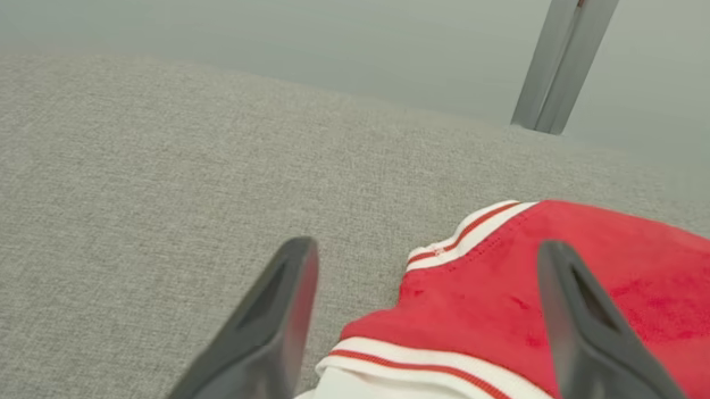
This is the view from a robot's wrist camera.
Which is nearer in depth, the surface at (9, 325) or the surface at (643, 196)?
surface at (9, 325)
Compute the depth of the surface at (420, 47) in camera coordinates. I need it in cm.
70.1
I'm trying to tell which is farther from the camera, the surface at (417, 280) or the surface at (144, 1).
surface at (144, 1)
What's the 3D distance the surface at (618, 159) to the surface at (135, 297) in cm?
35.1
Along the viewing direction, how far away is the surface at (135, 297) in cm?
22.6
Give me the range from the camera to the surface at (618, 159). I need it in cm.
41.1
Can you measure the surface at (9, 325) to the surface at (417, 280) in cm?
15.5
